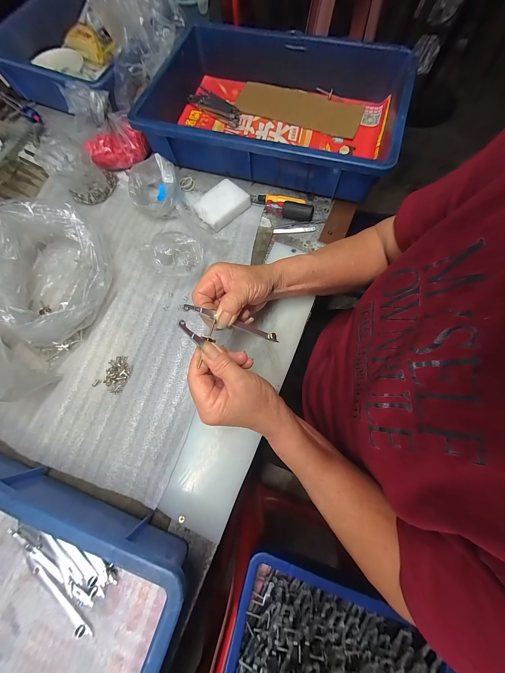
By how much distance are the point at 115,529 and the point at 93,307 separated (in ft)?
0.89

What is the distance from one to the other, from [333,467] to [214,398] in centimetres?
13.1

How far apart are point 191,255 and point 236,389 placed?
250 mm

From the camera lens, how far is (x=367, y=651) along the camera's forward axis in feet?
0.97

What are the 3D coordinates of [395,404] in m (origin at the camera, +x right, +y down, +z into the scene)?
(0.124, 0.059, 0.195)

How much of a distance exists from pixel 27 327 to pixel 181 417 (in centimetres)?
22.2

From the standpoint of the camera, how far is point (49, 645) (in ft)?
0.77

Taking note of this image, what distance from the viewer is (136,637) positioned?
0.23 meters

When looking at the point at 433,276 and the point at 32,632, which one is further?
the point at 32,632

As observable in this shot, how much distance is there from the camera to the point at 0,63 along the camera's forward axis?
0.42 metres

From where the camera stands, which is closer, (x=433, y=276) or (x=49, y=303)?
(x=433, y=276)

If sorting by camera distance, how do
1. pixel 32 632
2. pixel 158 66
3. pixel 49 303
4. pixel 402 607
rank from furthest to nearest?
pixel 158 66 > pixel 49 303 > pixel 32 632 > pixel 402 607

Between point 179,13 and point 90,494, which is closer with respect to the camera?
point 90,494

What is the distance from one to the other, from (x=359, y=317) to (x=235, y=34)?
59.0 cm

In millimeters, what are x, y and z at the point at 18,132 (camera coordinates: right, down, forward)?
(-498, -435, 478)

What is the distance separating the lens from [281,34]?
1.343ft

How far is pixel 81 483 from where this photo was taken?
0.28 meters

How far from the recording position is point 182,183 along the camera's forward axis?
1.392 ft

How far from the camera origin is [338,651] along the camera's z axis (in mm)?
290

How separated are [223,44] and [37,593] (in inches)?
35.32

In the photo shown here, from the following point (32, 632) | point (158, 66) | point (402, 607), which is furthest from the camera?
point (158, 66)

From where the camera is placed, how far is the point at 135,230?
388mm

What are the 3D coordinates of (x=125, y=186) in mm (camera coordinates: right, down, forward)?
(-238, -281, 422)
